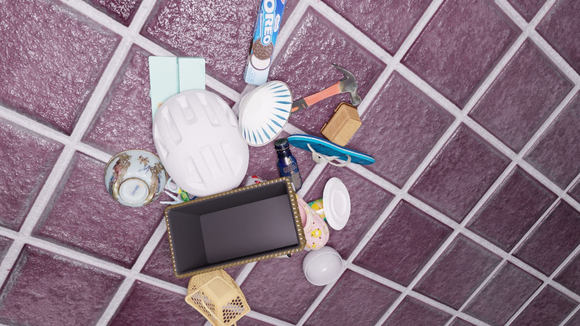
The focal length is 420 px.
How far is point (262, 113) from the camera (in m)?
1.018
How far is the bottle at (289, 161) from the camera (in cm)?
118.5
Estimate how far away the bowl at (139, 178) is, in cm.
107.3
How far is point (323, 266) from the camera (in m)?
1.329
